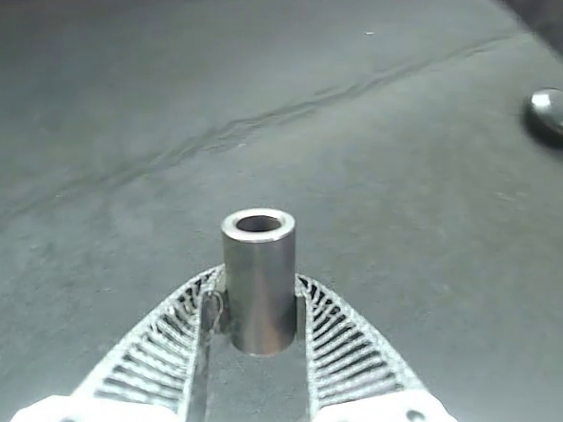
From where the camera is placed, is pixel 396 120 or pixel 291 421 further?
pixel 396 120

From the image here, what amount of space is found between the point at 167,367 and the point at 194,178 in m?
0.20

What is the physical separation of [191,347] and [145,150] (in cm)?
21.6

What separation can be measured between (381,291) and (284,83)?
0.590 ft

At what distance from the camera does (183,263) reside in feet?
0.83

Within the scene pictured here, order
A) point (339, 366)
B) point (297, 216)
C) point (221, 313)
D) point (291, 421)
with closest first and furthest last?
point (339, 366) → point (221, 313) → point (291, 421) → point (297, 216)

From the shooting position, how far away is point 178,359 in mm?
93

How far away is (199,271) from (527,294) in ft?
0.69

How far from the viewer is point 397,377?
0.09 meters

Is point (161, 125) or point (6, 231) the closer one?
point (6, 231)

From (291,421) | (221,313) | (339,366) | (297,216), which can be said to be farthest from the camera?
(297,216)

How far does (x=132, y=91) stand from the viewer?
31.1cm

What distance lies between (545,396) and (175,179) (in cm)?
25.8

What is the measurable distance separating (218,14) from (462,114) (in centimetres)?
22.3

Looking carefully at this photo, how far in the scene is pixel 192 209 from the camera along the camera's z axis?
10.71 inches

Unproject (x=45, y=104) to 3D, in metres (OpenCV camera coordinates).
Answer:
(-0.160, -0.072, 0.291)

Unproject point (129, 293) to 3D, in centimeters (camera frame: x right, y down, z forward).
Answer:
(-8.4, 4.6, 23.8)

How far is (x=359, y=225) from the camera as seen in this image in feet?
0.95

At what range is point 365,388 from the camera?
0.294 ft

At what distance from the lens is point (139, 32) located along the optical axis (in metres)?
0.34

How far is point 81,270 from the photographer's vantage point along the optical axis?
240 millimetres

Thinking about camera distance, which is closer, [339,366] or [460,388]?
[339,366]

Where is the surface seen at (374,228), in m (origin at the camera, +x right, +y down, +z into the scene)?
(0.062, 0.011, 0.290)
